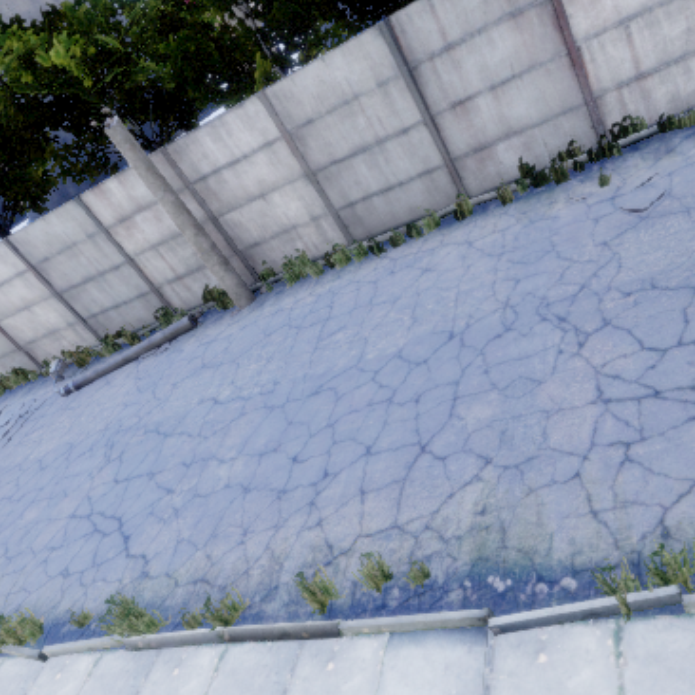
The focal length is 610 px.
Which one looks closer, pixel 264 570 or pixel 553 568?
pixel 553 568

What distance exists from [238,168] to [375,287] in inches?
180

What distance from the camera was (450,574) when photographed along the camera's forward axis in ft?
18.2

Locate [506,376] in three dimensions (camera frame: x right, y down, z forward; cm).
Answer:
(199, 37, 735)

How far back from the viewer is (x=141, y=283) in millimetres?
16909

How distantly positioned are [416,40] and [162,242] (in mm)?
8023

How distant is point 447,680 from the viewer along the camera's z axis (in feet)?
15.5

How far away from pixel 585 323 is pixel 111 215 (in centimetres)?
1246

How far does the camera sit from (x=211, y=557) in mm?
7785

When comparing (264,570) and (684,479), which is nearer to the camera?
(684,479)

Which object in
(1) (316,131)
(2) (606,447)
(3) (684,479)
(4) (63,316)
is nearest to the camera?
(3) (684,479)

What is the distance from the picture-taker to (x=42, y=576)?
9.76 m

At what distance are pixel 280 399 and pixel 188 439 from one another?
188cm

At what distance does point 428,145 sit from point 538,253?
13.4 feet

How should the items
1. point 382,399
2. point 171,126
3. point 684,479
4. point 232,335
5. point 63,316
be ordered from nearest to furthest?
point 684,479 → point 382,399 → point 232,335 → point 63,316 → point 171,126

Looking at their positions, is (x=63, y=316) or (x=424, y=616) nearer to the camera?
(x=424, y=616)

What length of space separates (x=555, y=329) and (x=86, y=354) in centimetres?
1486

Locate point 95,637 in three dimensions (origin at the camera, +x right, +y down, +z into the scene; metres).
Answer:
(-3.03, 3.55, 7.81)

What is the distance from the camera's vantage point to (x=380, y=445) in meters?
7.67

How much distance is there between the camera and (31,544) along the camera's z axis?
1087 cm

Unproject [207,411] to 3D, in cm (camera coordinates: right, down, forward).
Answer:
(-244, 115, 1130)

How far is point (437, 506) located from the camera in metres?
6.30

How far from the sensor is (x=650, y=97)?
34.1 feet
